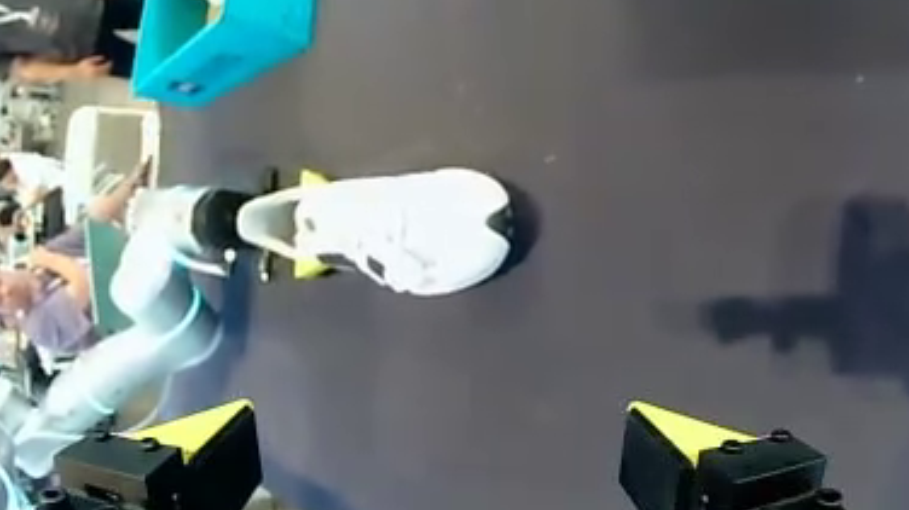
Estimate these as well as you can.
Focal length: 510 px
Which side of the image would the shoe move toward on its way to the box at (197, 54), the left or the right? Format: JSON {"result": "left"}
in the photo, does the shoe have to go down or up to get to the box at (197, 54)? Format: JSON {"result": "up"}
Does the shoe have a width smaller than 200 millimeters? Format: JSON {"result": true}
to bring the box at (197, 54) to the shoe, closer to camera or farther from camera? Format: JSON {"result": "closer"}
